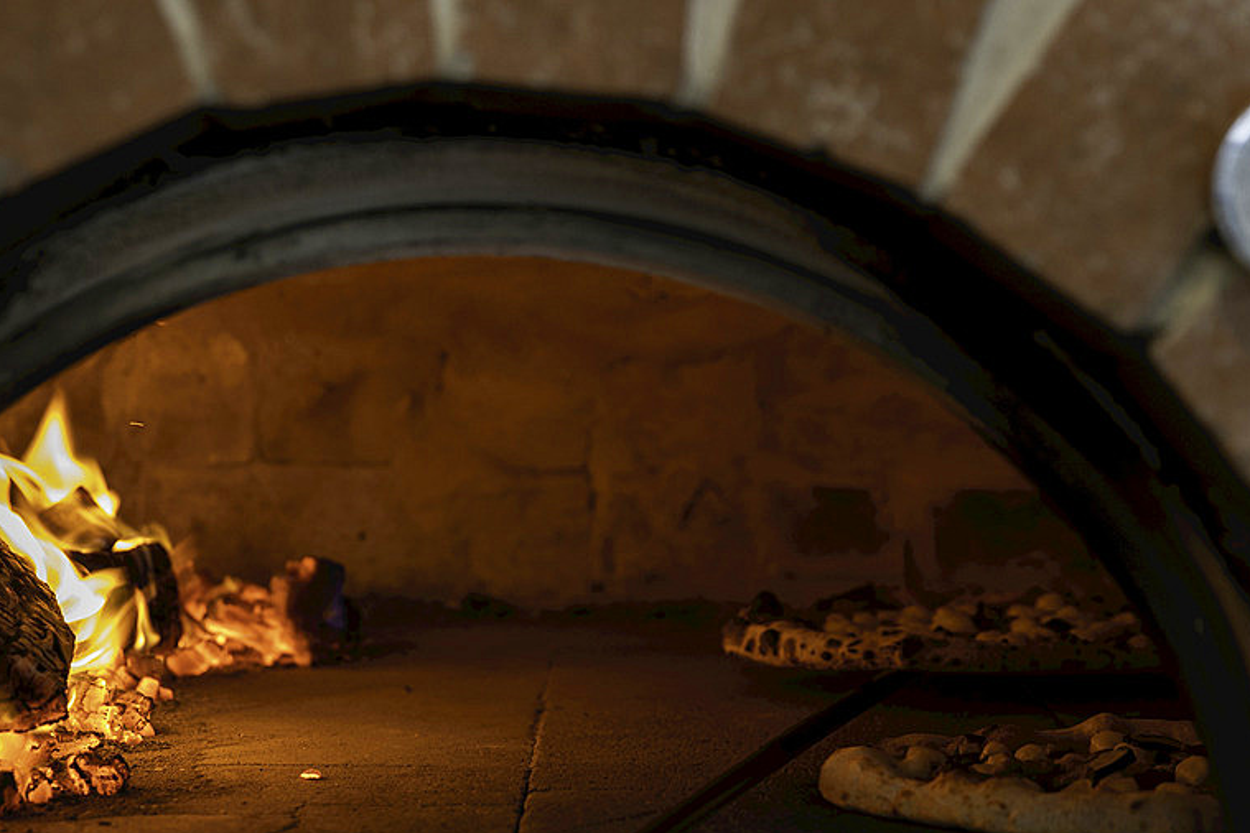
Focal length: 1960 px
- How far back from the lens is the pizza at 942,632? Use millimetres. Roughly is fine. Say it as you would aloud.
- One thousand four hundred nineteen millimetres.
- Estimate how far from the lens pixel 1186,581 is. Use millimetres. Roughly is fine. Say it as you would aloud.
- Nine hundred twenty-two millimetres.
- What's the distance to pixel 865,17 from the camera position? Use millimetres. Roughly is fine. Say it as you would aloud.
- Eight hundred thirty-four millimetres.
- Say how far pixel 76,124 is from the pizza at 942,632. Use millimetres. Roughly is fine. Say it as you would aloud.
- Eight hundred ten millimetres.
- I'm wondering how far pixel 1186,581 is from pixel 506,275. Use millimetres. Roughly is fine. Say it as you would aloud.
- Nine hundred sixty-five millimetres.
